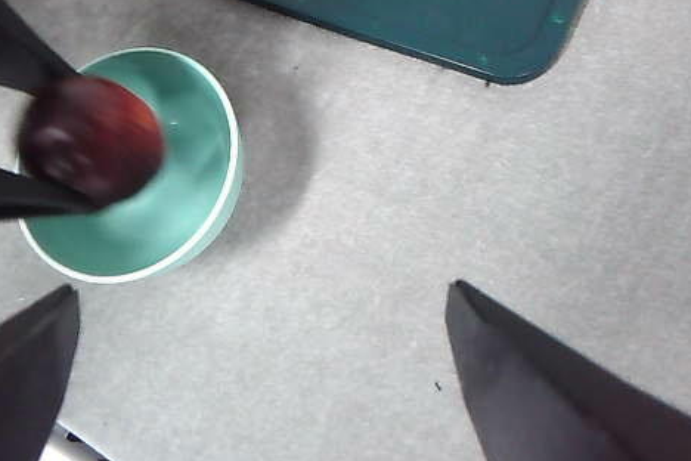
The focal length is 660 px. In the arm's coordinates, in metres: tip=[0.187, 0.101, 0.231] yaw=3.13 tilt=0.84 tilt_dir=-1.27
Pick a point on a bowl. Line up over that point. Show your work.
Bowl: pixel (200, 191)
Going straight down, the gripper lands at: (409, 387)
Offset right in the image ≈ -0.103 m
Offset up in the image ≈ 0.100 m
Image right, in the arm's axes = (cos(yaw), sin(yaw)) = (cos(3.13), sin(3.13)) = (-1.000, 0.012)
Image up, in the arm's axes = (-sin(yaw), cos(yaw)) = (-0.012, -1.000)
Move = offset right × image right + offset up × image up = -0.103 × (-1.000, 0.012) + 0.100 × (-0.012, -1.000) = (0.102, -0.101) m
Target = tip + move = (0.187, 0.101) + (0.102, -0.101) = (0.289, 0.000) m
Distance to move = √(0.102² + (-0.101)²) = 0.144 m
Lined up before the move (within 0.02 m)? 0.144 ≥ 0.02, so no
